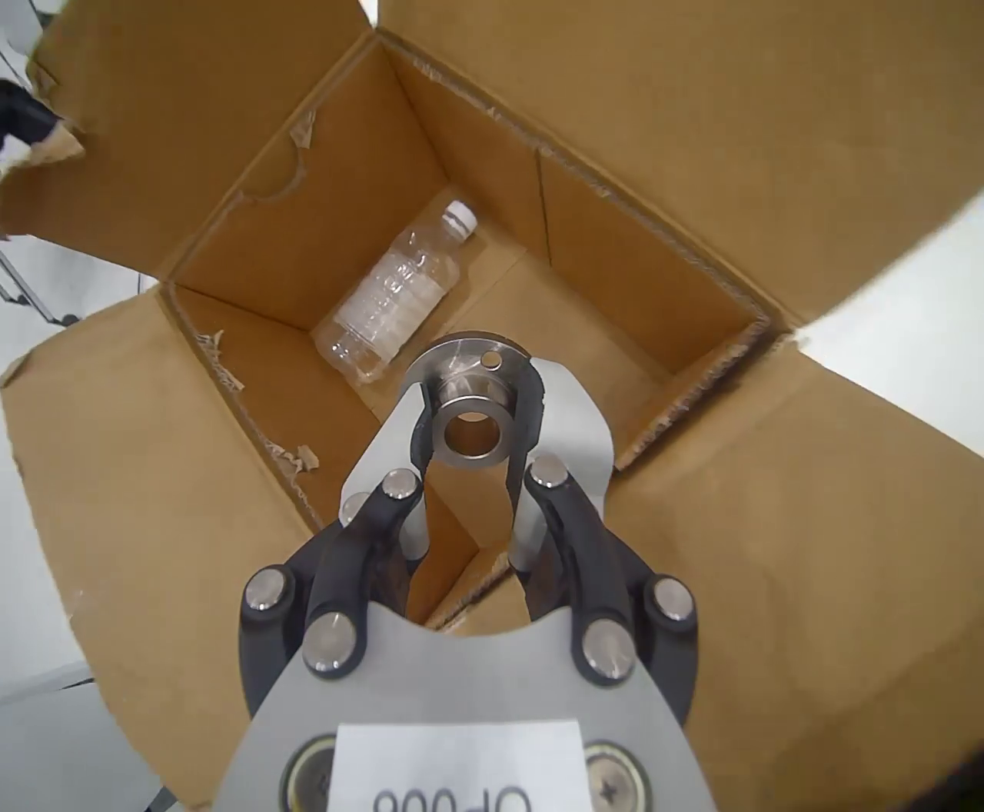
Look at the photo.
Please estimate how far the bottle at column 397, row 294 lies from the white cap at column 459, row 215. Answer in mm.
The distance is about 88 mm.

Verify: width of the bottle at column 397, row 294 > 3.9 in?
nope

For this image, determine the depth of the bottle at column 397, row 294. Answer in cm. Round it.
I'd estimate 32 cm.

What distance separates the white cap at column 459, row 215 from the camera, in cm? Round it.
About 32 cm.

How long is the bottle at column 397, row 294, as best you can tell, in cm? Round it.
It measures roughly 18 cm.

